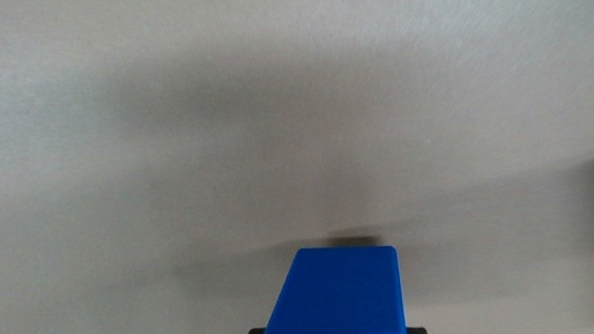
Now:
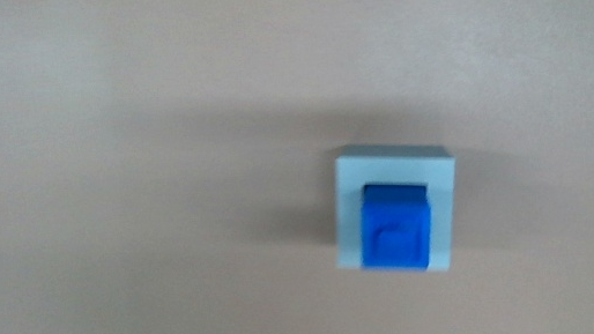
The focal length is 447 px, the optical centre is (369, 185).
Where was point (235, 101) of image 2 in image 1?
[372, 119]
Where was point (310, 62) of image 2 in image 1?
[521, 2]
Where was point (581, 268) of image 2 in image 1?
out of view
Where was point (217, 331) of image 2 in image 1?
out of view
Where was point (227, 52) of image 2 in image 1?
[337, 19]
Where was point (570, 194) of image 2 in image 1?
out of view
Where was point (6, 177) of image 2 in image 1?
out of view
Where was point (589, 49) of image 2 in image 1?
out of view
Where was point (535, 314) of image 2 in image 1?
out of view
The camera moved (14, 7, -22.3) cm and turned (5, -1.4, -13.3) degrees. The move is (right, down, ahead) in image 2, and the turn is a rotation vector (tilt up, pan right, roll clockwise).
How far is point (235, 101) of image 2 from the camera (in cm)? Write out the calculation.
Same point in image 1: (372, 119)
Lens distortion: small
With the camera's turn undone = (372, 119) rotated by (-5, 1.4, 13.3) degrees = (393, 162)
Disparity in x = 393 - 235 = 158 px
Pixels from centre = 393 - 369 = 24 px
Depth = (focal length * move right - pixels from centre * move ahead) / disparity = (447 * 14 - 24 * (-22.3)) / 158 = (6258 - (-535.2)) / 158 = 6793.2 / 158 = 43.0 cm
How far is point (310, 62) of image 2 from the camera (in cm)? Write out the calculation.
Same point in image 1: (521, 2)
Lens distortion: small
With the camera's turn undone = (521, 2) rotated by (-5, 1.4, 13.3) degrees = (562, 84)
Disparity in x = 562 - 310 = 252 px
Pixels from centre = 562 - 369 = 193 px
Depth = (focal length * move right - pixels from centre * move ahead) / disparity = (447 * 14 - 193 * (-22.3)) / 252 = (6258 - (-4303.9)) / 252 = 10561.9 / 252 = 41.9 cm
